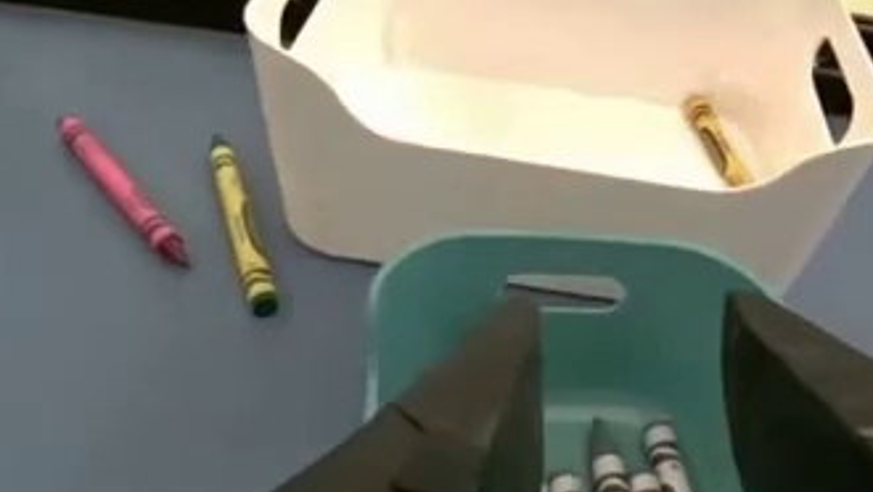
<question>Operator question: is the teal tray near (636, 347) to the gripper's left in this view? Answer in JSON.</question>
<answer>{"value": false}</answer>
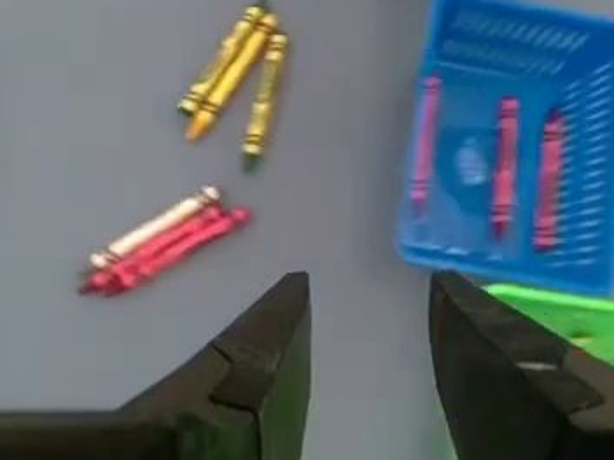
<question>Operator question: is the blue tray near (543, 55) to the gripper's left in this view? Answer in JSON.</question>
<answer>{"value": false}</answer>
